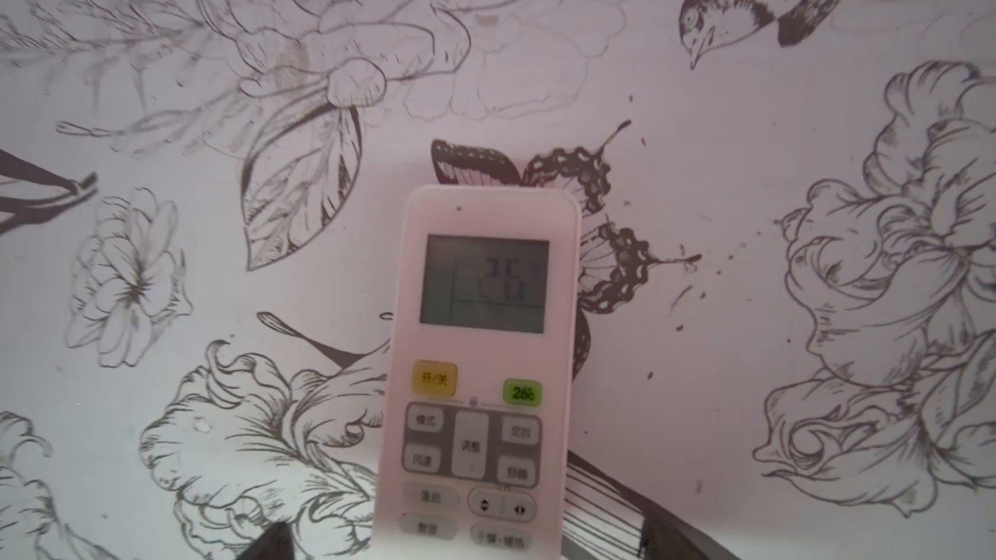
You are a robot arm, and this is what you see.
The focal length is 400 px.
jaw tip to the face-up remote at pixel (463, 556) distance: 0.025m
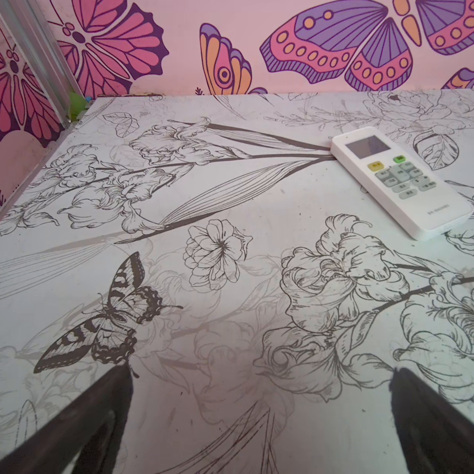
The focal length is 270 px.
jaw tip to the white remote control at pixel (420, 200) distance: 0.198m
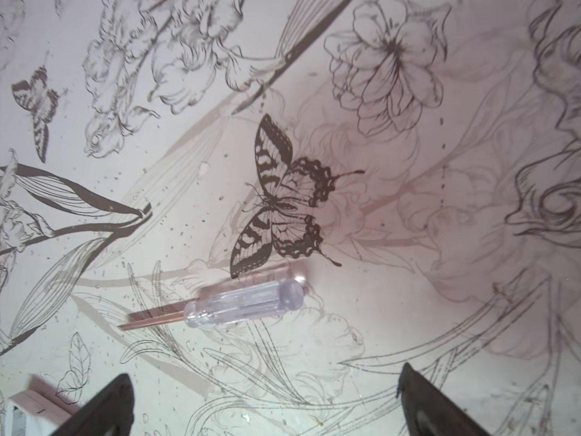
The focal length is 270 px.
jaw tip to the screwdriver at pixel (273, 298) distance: 0.064m
